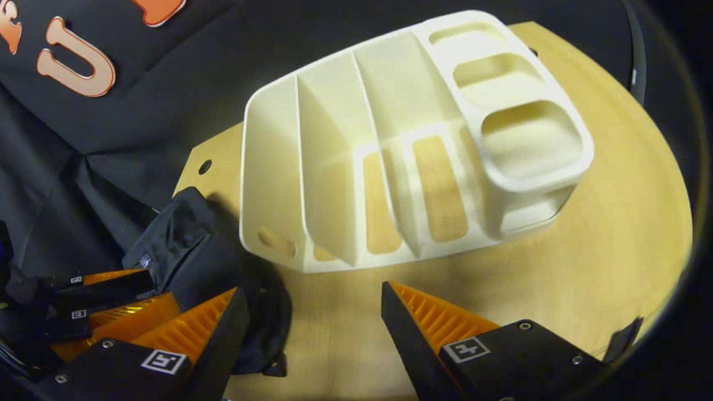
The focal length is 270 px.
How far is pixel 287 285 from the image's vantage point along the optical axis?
1.172 ft

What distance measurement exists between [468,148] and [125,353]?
393 millimetres

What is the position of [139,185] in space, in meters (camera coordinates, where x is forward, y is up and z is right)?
(0.843, 0.055, -0.883)

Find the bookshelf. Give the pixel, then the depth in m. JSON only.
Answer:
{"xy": [401, 147], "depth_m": 0.394}

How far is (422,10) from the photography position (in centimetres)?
39.8

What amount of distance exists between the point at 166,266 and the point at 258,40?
532mm

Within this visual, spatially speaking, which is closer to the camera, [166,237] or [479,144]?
[479,144]

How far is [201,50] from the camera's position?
413 millimetres

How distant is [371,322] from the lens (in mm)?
285

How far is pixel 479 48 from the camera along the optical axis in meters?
0.223

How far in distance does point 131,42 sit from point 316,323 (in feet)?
2.326

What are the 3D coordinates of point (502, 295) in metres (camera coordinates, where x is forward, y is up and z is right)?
(0.241, -0.115, 0.160)

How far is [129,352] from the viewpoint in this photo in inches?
2.15

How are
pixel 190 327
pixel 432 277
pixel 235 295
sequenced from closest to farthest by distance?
1. pixel 190 327
2. pixel 235 295
3. pixel 432 277

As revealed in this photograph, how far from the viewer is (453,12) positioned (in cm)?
40.2

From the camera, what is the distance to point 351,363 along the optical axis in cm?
26.4

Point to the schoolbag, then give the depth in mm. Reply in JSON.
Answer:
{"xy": [199, 256], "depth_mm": 366}

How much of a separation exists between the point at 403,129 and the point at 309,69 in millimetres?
169

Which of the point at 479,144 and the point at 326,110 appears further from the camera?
the point at 326,110
